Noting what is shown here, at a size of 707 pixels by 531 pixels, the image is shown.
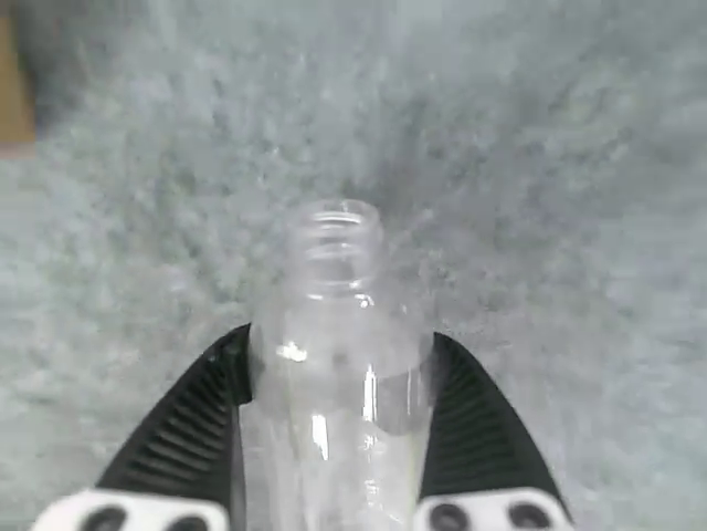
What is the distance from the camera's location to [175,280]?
0.158 metres

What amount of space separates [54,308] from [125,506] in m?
0.111

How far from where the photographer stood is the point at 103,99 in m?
0.137

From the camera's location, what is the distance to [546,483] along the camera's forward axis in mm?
83

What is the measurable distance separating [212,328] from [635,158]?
13.9 cm

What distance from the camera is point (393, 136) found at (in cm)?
14.0

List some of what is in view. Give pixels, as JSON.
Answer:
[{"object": "open bottle", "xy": [337, 365]}]

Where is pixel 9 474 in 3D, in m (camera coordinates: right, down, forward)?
(-0.136, 0.079, 0.189)

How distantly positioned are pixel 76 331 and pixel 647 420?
0.203 m

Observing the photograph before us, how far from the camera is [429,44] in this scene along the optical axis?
13.1cm

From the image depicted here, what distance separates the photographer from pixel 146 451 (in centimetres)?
8.8

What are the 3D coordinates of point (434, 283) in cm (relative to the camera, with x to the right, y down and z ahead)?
(2.3, 0.5, 16.0)

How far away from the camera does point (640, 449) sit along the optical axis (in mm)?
188

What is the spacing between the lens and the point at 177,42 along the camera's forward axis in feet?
0.429

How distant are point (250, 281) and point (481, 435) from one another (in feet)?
0.296
